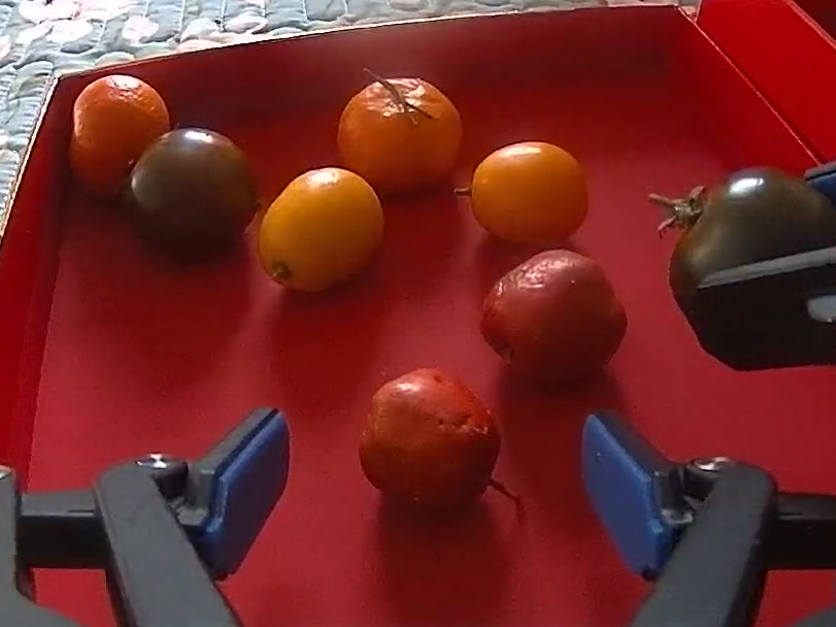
Jaw opening for the small red fruit near (553, 317)?
about 3.3 centimetres

Between the dark tomato near (192, 200) and the small red fruit near (553, 317), which is at greater depth?
the dark tomato

